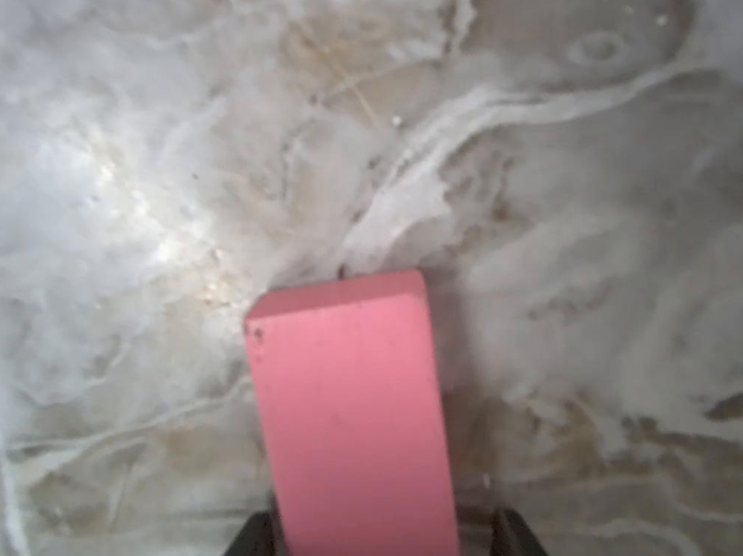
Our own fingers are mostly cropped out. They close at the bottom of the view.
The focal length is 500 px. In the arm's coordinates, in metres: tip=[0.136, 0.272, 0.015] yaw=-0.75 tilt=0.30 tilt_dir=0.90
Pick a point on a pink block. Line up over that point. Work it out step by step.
Pink block: pixel (361, 468)
Going straight down, the gripper lands at: (388, 540)
Error right in the image ≈ -0.004 m
Error up in the image ≈ 0.021 m
Image right, in the arm's axes = (cos(yaw), sin(yaw)) = (cos(-0.75), sin(-0.75)) = (0.732, -0.682)
Image up, in the arm's axes = (-sin(yaw), cos(yaw)) = (0.682, 0.732)
Move = error right × image right + error up × image up = -0.004 × (0.732, -0.682) + 0.021 × (0.682, 0.732) = (0.011, 0.018) m
New position = tip + move = (0.136, 0.272) + (0.011, 0.018) = (0.147, 0.290) m
Distance to move = √(0.011² + 0.018²) = 0.021 m
Lined up to begin with (within 0.02 m)? 0.021 ≥ 0.02, so no
